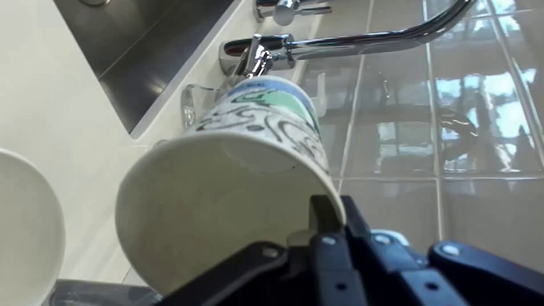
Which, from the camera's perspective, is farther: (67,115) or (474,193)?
(474,193)

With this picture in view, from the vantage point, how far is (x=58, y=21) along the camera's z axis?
35.6cm

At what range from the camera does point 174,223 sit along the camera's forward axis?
0.184 m

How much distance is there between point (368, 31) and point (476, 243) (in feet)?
1.558

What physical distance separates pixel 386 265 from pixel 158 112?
1.409ft

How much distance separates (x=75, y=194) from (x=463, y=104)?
1.538 feet

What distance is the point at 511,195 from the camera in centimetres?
41.6

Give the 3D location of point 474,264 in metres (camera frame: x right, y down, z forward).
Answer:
(0.055, 0.030, 0.113)

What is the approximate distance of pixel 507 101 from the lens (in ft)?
1.747

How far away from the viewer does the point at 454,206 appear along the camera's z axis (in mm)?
421

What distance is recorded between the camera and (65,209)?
0.352 meters

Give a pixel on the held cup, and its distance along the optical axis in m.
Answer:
[263, 115], 0.163 m

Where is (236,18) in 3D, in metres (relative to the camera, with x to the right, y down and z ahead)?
(-0.061, -0.228, 0.718)

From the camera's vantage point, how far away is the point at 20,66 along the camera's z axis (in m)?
0.318

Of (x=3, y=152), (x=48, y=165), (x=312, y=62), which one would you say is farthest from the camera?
(x=312, y=62)

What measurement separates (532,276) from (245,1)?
72.7 centimetres

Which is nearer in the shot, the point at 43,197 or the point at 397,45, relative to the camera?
the point at 43,197

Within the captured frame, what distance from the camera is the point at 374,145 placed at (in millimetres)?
523
